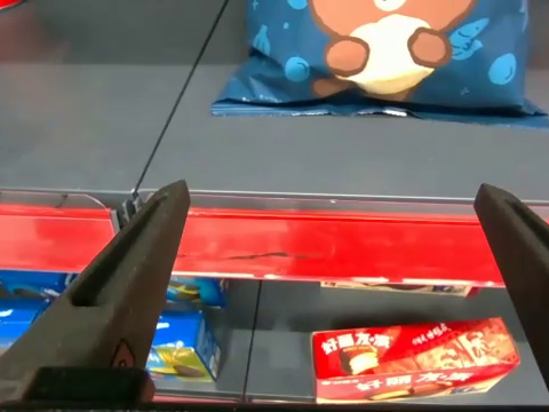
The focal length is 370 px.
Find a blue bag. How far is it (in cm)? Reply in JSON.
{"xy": [418, 57], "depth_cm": 19.5}
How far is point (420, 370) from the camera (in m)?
0.425
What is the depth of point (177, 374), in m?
0.487
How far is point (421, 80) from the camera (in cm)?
20.4
